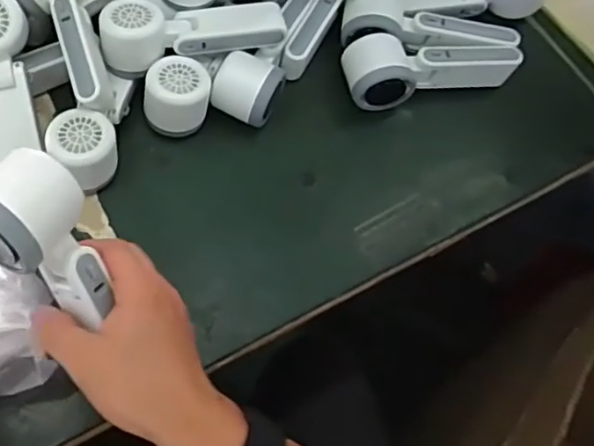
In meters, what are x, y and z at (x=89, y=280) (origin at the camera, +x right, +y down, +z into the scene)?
(-0.125, 0.034, 0.358)

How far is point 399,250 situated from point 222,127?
0.626ft

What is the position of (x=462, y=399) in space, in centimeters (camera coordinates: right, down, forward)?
(21.3, 23.2, 94.4)

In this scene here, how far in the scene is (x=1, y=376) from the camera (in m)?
0.417

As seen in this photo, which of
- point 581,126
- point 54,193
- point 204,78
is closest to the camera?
point 54,193

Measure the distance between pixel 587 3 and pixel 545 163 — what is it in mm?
231

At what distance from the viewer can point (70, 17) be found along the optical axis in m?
0.473

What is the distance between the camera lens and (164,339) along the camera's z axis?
364 millimetres

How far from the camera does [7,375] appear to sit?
0.414 meters

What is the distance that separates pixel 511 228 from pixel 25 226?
902mm

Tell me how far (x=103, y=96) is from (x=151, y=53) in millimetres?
59

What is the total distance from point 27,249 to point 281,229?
0.263 meters

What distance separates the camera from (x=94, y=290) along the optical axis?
0.363 metres

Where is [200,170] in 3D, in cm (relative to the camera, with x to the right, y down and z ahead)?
(-9.1, -5.0, 55.8)

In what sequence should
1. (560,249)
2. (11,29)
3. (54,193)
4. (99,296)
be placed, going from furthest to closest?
(560,249), (11,29), (99,296), (54,193)

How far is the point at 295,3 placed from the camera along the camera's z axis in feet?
1.942

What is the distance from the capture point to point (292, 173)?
57.4 cm

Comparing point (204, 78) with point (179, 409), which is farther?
point (204, 78)

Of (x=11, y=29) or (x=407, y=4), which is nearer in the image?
(x=11, y=29)

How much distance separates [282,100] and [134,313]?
0.298 meters

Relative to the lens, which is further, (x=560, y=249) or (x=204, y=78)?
(x=560, y=249)

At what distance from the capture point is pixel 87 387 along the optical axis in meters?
0.356

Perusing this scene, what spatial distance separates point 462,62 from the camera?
0.597 m
